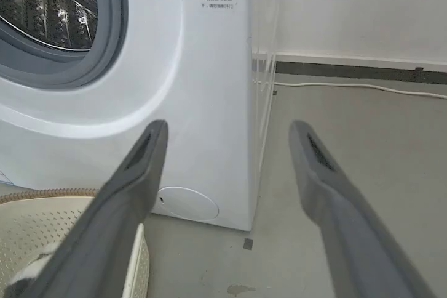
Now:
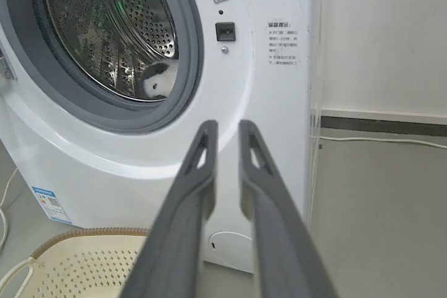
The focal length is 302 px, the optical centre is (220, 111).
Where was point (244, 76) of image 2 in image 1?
[176, 21]
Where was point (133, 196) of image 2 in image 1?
[72, 156]
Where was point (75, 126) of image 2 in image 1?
out of view
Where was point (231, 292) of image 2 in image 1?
[183, 242]
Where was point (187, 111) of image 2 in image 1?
[117, 63]
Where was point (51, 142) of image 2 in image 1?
out of view
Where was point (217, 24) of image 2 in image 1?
out of view
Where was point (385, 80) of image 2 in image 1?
[342, 23]
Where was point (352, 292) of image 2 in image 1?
[299, 234]
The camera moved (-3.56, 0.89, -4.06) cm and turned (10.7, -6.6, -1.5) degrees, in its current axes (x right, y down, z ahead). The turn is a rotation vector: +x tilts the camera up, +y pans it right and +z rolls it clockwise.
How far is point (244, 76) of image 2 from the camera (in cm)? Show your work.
Match in image 1: (176, 21)
Lens distortion: small
With the camera's turn undone = (176, 21) rotated by (-10.7, 6.6, 1.5) degrees = (214, 80)
Shift in x = 214 − 244 = -30 px
Pixels from centre = 214 − 220 = -6 px
Depth = (focal length × move right − pixels from centre × move ahead) ÷ shift = (302 × (-3.56) − (-6) × (-4.06)) ÷ (-30) = (-1075.12 − 24.36) ÷ (-30) = -1099.48 ÷ (-30) = 36.6 cm
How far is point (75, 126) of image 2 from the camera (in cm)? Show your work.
Match in image 1: out of view, so can't triangulate
Estimated depth ≈ 53.8 cm
